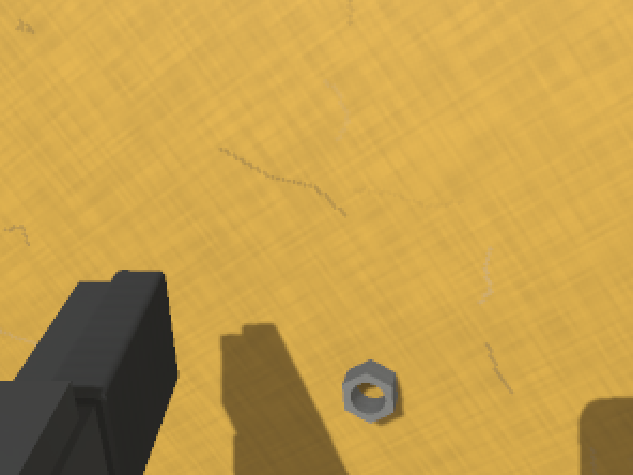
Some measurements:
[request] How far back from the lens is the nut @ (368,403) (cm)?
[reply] Around 14.4 centimeters
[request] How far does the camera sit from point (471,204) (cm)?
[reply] Around 12.4 centimeters
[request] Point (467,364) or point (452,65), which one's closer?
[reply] Point (452,65)
